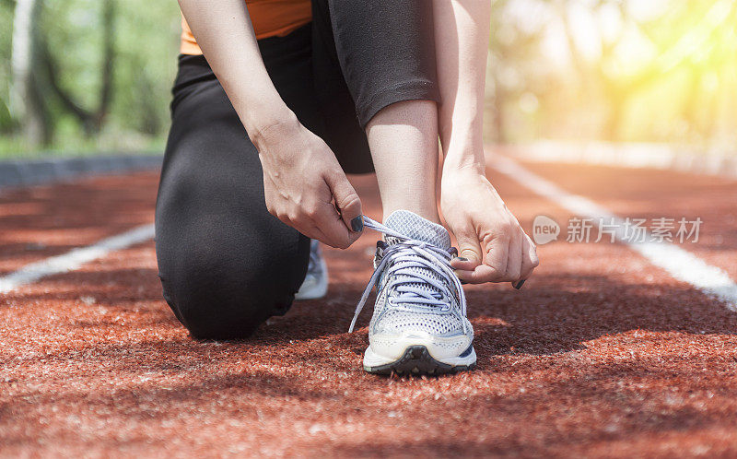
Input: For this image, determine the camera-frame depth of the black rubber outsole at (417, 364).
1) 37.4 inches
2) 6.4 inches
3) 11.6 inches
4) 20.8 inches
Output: 1)
